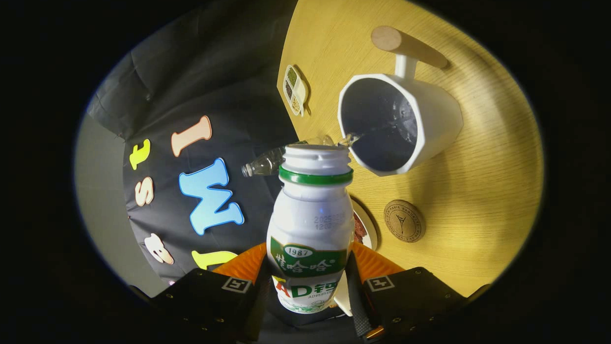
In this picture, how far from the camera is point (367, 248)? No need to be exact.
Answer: 11cm
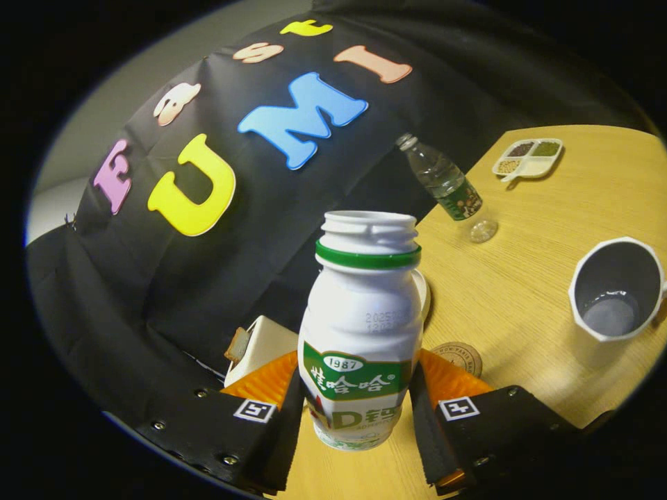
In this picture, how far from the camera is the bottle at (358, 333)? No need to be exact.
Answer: 8cm
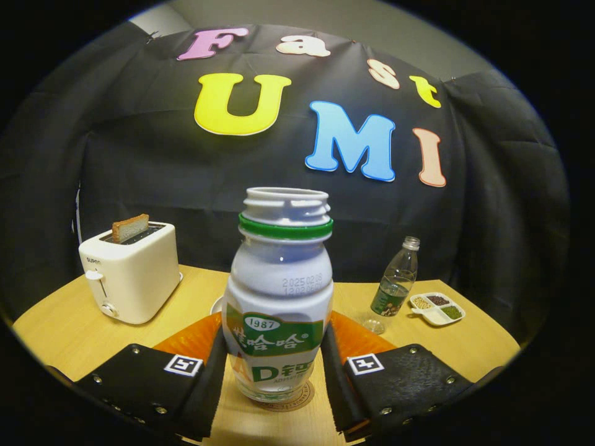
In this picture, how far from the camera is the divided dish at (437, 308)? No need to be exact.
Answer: 39cm
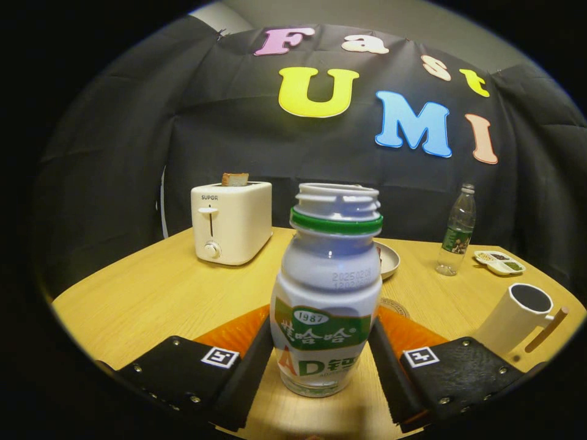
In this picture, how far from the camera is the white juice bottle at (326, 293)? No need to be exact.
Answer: 8cm
